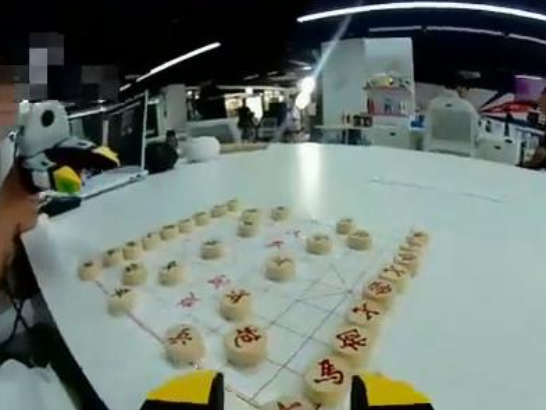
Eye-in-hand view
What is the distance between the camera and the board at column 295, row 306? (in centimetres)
22 centimetres
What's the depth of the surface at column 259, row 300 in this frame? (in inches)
9 inches
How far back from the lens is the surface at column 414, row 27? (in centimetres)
414 centimetres
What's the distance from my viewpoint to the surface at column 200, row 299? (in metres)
0.23 metres
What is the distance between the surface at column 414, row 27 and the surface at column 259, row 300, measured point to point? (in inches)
225 inches
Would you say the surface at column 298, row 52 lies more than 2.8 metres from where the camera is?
Yes
